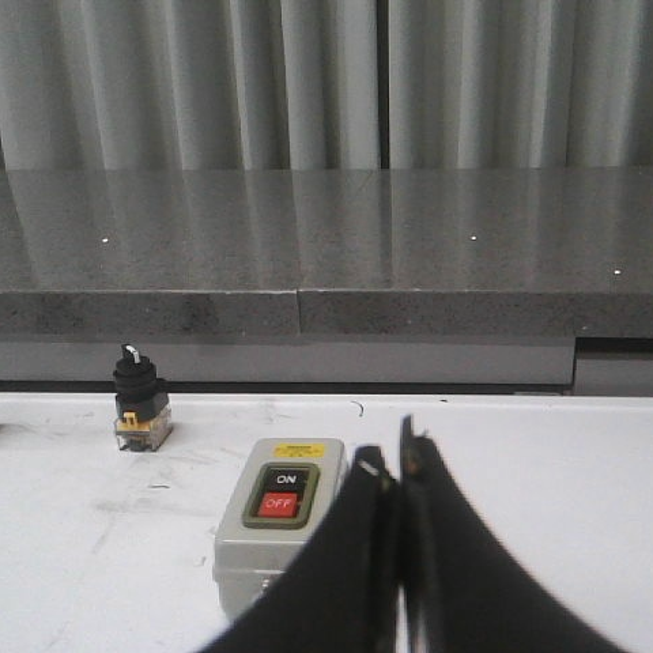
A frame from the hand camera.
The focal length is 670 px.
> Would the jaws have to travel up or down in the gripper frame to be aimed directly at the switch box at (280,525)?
down
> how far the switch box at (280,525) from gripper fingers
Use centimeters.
23
